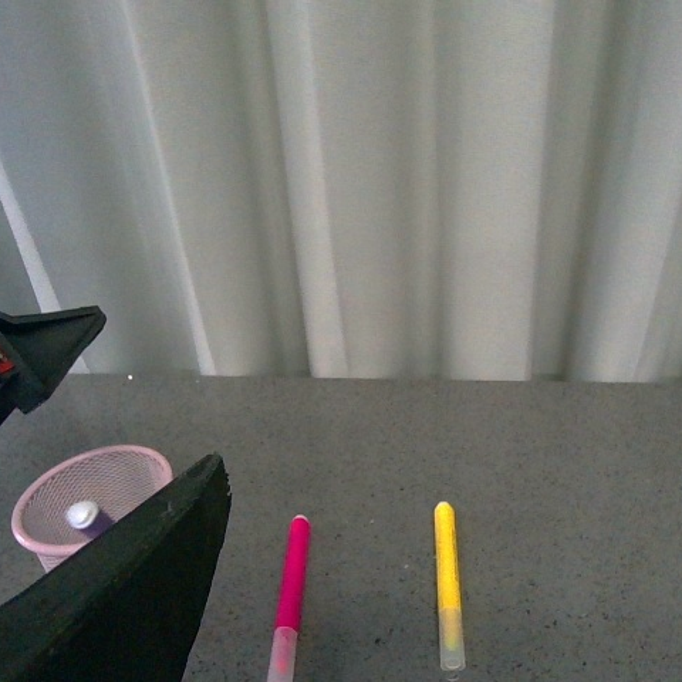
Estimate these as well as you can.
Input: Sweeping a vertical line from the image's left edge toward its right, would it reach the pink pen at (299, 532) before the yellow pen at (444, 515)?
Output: Yes
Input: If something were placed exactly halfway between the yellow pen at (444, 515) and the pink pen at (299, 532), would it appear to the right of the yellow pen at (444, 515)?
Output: No
